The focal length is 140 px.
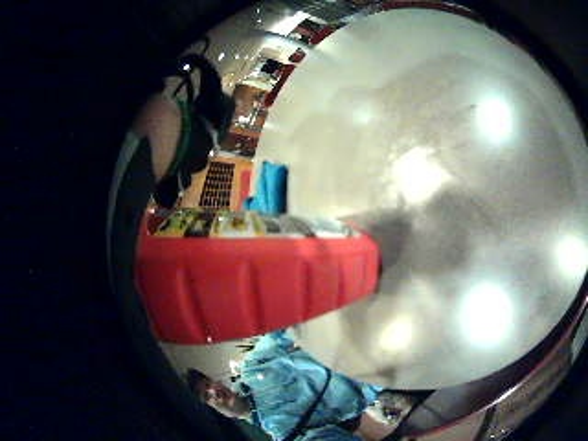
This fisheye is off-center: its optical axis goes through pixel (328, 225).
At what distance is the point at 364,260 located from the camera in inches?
2.86

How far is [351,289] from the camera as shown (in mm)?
68

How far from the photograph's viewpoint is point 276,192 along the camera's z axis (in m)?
0.192

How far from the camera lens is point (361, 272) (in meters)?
0.071
